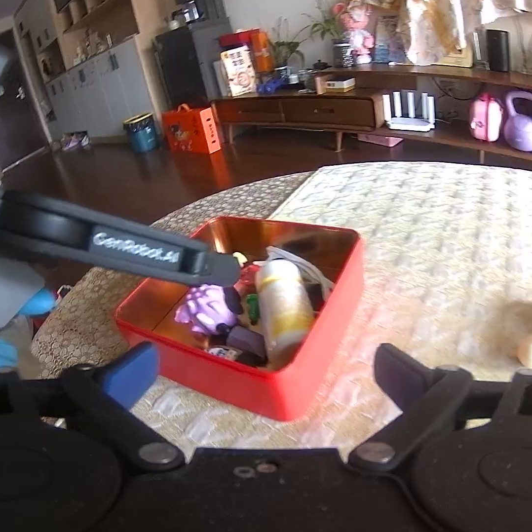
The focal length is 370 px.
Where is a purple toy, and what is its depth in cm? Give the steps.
Location: (205, 308)
Opposite edges: (177, 309), (230, 309)
Size in pixels = 230 - 177 = 53 px
Actual size ~ 5.0 cm
Depth = focal length * actual size / size in pixels = 370 * 5.0 / 53 = 34.9 cm
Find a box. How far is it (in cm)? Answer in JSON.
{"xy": [191, 130], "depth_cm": 236.3}
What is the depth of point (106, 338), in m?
0.387
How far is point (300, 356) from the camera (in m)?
0.241
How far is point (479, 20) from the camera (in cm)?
118.5
